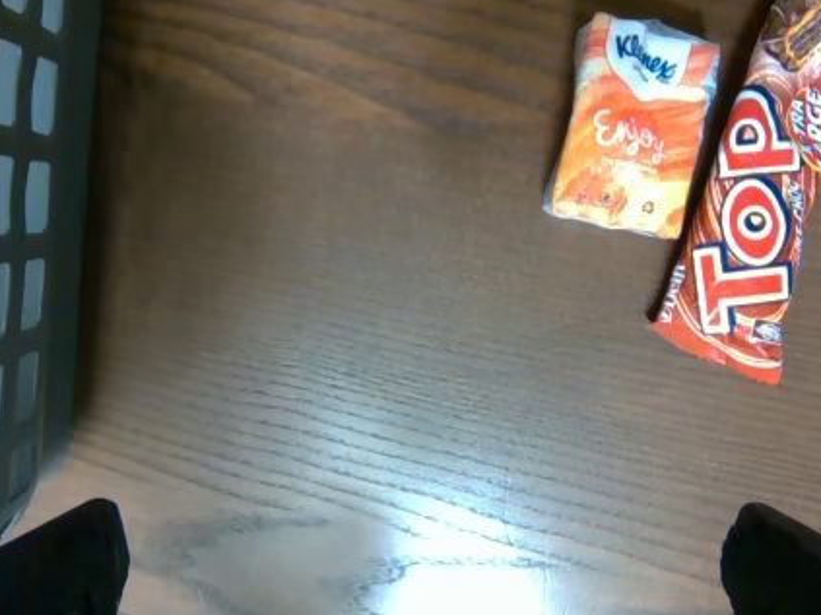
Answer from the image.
the orange packet at <645, 64> L/R of the jaws: Right.
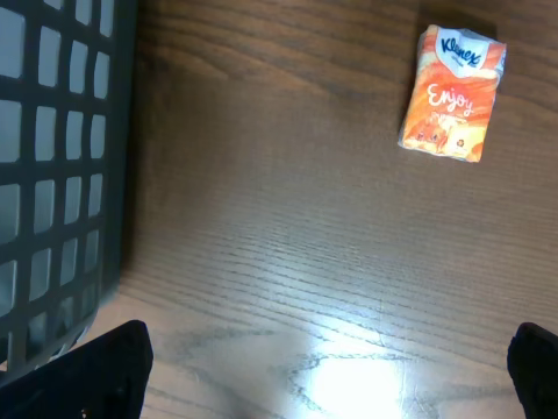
the orange packet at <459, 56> L/R of the jaws: Right.
